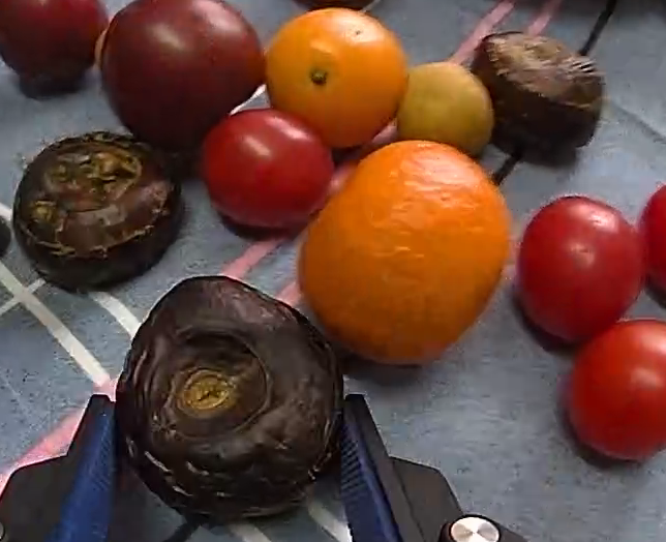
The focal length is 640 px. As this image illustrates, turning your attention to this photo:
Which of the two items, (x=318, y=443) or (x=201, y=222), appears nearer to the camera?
(x=318, y=443)

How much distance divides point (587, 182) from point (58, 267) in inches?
5.64

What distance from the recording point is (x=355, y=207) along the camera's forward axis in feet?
0.39

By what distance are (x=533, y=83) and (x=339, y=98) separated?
56mm

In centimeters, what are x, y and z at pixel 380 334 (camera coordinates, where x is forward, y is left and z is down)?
(11.8, -0.9, 1.2)

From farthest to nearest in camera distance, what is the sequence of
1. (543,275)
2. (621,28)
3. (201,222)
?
(621,28), (201,222), (543,275)

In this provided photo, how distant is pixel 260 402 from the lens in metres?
0.11

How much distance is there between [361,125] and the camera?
5.99 inches

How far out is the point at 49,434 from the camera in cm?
12.3

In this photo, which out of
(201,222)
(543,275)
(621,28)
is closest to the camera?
(543,275)

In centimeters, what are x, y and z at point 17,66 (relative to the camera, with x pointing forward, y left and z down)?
(16.9, 9.4, -6.3)

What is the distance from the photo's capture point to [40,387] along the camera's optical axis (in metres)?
0.13

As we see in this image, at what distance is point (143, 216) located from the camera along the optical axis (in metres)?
0.14

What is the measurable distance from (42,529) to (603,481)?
112mm

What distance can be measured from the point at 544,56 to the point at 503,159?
33 millimetres

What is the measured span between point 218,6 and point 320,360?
0.09m

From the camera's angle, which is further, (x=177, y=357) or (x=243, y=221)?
(x=243, y=221)

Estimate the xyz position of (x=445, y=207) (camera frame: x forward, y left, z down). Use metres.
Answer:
(0.115, -0.021, -0.011)

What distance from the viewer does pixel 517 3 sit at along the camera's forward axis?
21.6 centimetres

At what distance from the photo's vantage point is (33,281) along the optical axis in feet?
0.47

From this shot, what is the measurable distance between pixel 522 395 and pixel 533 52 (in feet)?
0.31

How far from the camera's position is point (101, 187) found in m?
0.14

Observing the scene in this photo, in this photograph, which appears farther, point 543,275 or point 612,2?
point 612,2
